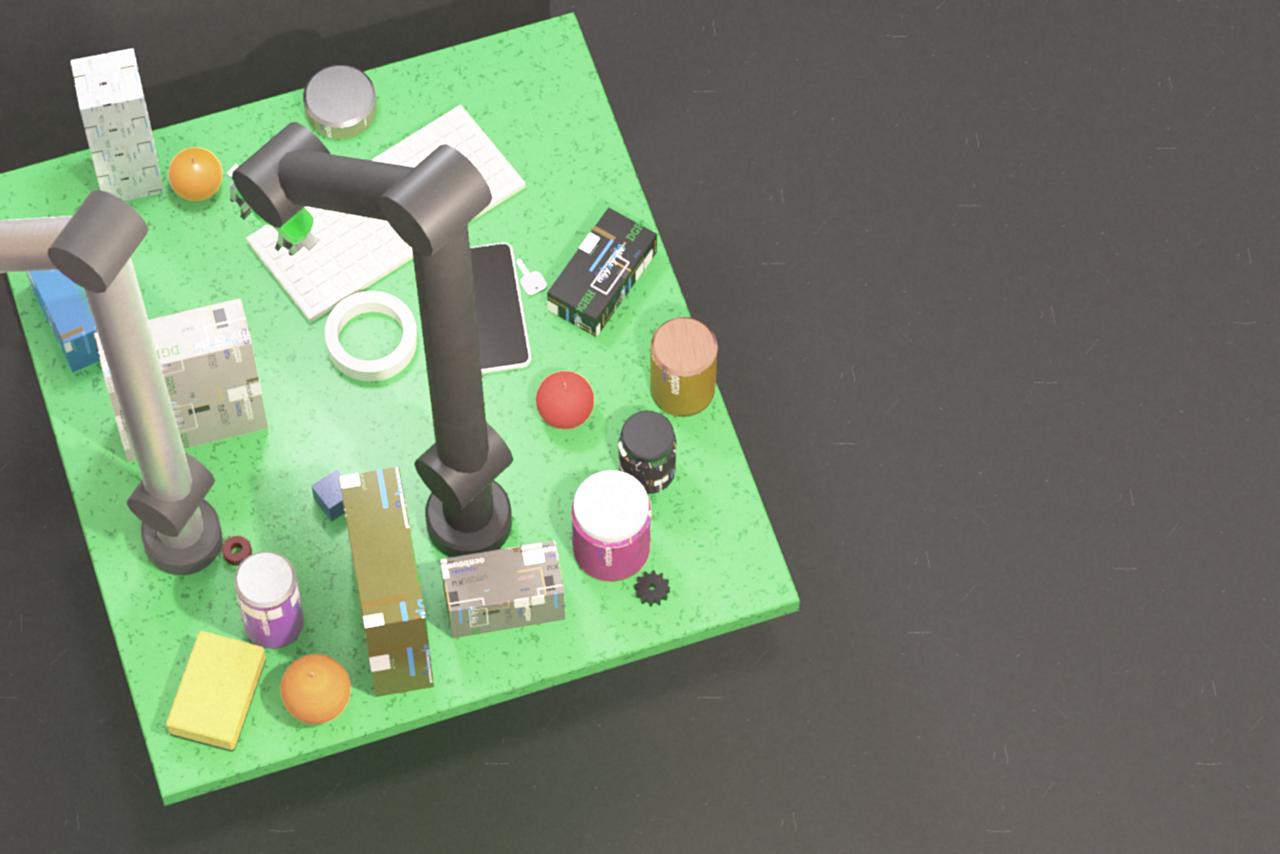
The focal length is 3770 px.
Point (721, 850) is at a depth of 4.72 metres.
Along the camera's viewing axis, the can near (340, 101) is 4.38 metres out.
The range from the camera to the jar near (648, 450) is 4.11 metres.
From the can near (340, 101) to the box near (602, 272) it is 0.38 metres.
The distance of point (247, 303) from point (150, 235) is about 0.15 metres.
